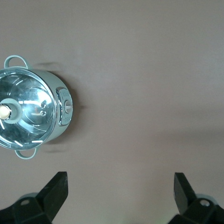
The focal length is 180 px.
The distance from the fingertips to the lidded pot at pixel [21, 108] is forty-five centimetres.
